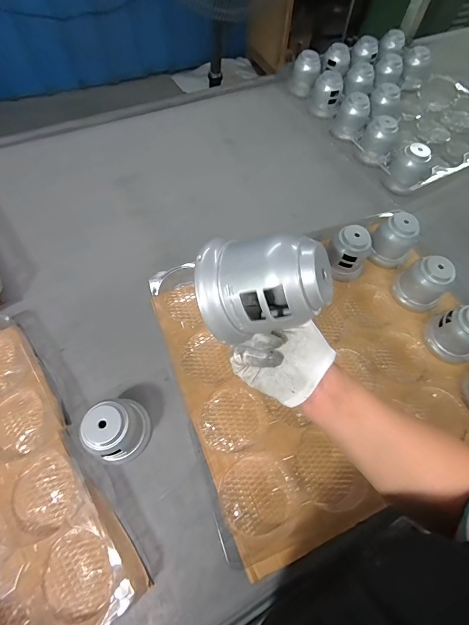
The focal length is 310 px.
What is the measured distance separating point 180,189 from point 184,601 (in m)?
0.788

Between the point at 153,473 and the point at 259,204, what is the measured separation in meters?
0.635

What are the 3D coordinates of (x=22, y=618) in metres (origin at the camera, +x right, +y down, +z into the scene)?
(-0.251, 0.362, 0.365)

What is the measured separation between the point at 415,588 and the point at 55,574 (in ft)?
1.361

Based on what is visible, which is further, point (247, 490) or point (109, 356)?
point (109, 356)

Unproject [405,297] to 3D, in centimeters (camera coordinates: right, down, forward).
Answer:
(32.7, -2.8, 59.0)

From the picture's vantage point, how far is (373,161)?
765 millimetres

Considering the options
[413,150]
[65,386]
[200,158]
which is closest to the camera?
[65,386]

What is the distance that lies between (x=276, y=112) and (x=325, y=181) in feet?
0.832

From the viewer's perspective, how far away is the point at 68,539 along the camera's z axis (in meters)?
0.392

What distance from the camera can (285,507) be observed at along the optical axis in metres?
0.431

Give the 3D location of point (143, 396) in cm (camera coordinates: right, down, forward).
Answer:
(-14.5, 13.4, 48.9)

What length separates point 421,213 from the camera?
2.382 ft

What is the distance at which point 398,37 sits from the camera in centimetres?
97.6

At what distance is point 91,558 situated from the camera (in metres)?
0.385

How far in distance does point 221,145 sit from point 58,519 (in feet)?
2.764

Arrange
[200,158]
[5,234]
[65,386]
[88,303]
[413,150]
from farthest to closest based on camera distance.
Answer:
[200,158] → [413,150] → [5,234] → [88,303] → [65,386]

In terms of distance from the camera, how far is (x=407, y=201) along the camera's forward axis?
0.726 m

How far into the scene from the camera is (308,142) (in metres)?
0.805

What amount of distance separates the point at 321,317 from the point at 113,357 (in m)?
0.375

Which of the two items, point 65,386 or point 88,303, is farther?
point 88,303

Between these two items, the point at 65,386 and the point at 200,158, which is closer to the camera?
the point at 65,386

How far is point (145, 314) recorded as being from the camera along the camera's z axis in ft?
1.818
